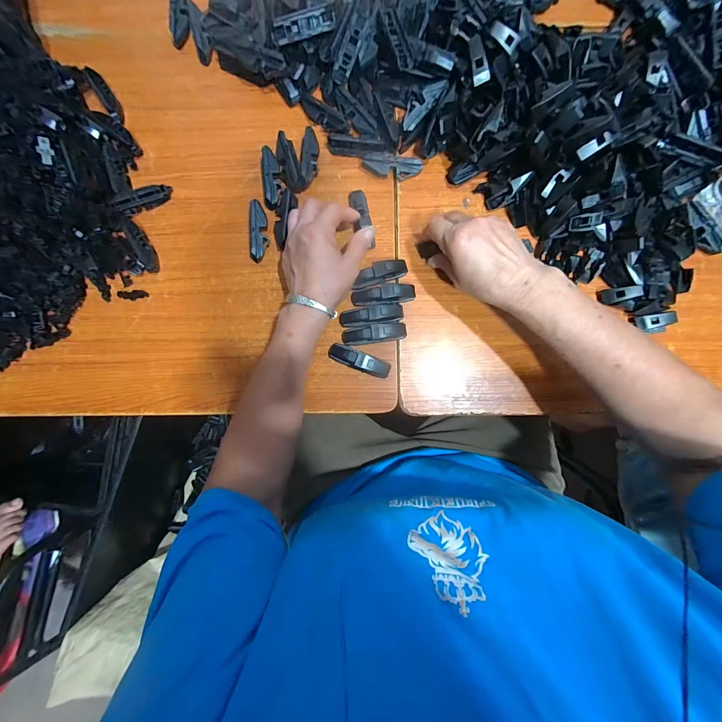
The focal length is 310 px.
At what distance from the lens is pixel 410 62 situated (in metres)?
0.36

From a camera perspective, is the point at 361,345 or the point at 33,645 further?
the point at 33,645

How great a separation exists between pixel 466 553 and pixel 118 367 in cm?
44.1

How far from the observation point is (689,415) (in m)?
0.25

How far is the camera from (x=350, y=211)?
35.3 cm

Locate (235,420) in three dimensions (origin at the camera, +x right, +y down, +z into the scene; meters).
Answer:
(-0.131, 0.062, 0.324)

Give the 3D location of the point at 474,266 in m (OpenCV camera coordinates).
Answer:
(0.111, -0.093, 0.304)

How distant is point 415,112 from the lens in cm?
37.6

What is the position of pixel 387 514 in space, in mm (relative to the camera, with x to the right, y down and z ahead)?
(24, 135, 273)

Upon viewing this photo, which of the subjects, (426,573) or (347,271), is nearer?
(426,573)

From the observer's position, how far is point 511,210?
389 millimetres

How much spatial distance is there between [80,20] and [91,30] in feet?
0.09

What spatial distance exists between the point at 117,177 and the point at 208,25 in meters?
0.23

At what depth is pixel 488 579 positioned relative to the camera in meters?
0.21

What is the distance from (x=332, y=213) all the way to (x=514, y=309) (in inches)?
8.33

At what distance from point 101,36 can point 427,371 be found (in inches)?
25.14

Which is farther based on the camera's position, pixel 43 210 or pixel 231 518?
pixel 43 210

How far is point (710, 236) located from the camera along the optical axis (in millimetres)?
377

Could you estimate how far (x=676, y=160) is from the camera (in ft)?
1.23

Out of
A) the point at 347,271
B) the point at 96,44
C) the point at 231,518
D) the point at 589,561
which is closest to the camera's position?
the point at 589,561

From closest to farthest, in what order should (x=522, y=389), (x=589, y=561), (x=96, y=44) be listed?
(x=589, y=561)
(x=522, y=389)
(x=96, y=44)

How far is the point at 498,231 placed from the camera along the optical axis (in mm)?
307

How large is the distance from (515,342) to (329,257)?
9.73 inches
